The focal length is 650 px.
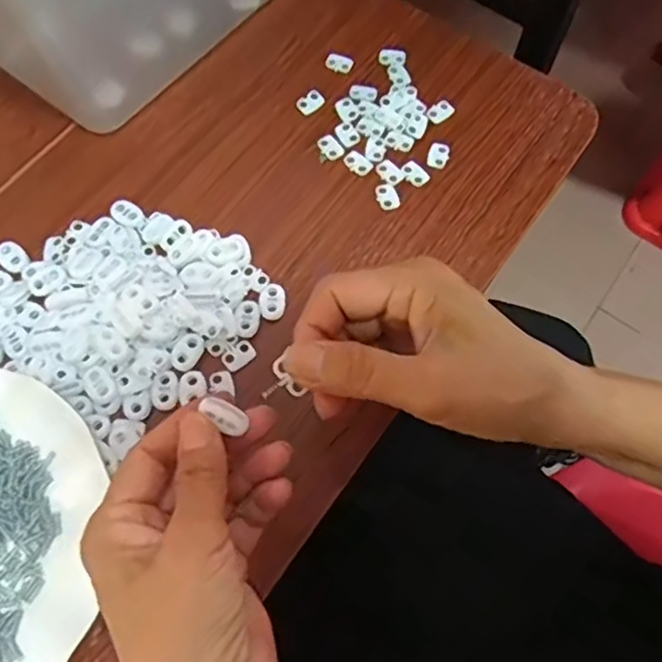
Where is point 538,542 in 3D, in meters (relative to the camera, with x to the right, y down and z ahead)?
(0.126, 0.129, 0.394)

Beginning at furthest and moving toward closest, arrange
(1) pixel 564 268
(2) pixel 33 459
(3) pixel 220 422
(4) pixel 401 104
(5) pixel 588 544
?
1. (1) pixel 564 268
2. (4) pixel 401 104
3. (5) pixel 588 544
4. (2) pixel 33 459
5. (3) pixel 220 422

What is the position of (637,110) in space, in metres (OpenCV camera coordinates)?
(0.516, -0.372, 1.090)

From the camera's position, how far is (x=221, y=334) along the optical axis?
1.214 ft

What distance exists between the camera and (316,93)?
44.5 cm

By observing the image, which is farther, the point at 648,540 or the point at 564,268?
the point at 564,268

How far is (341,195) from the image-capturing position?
418 mm

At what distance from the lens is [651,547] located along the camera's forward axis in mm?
437

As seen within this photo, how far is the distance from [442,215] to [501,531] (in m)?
0.202

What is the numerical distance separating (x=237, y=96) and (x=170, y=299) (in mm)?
161

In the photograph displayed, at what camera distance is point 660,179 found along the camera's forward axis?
0.965 meters

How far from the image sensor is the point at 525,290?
0.956 meters

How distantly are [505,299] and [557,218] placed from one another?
0.161 meters

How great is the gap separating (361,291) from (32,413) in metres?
0.192

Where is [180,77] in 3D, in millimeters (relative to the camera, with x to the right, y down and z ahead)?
(-103, -174, 443)

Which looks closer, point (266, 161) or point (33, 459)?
point (33, 459)

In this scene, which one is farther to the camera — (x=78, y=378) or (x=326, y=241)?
(x=326, y=241)

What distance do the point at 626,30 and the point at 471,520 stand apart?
1.000 metres

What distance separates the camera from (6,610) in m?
0.314

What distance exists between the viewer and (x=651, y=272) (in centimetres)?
97.7

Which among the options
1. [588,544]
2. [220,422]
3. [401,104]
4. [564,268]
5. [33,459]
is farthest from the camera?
[564,268]

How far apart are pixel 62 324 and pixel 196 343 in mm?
76

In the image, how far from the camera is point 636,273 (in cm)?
97.2
